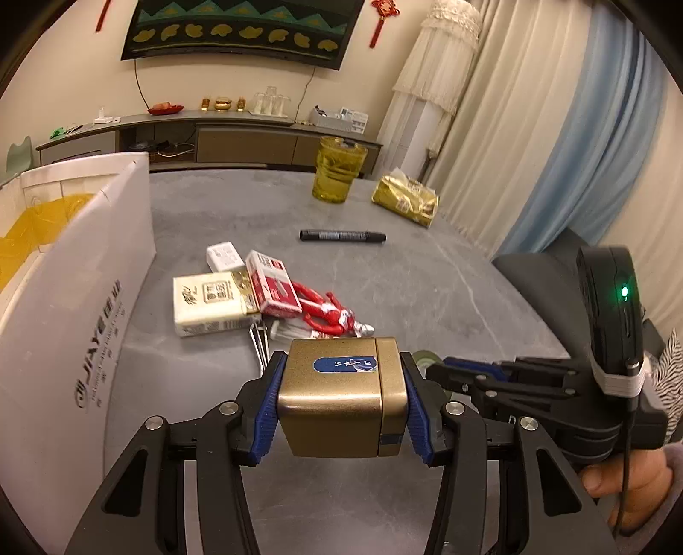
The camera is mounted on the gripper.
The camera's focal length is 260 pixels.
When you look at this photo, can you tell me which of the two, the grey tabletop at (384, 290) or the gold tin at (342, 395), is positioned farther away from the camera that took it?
The grey tabletop

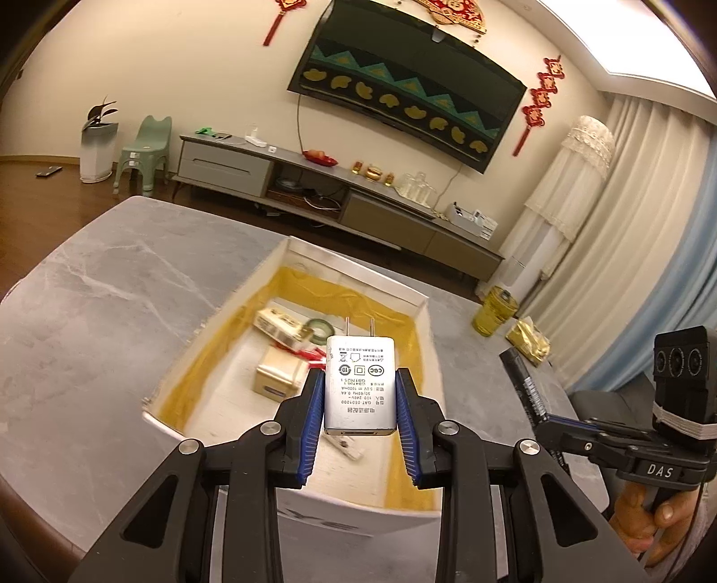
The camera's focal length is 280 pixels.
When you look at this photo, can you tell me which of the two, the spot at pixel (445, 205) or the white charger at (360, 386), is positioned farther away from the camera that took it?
The spot at pixel (445, 205)

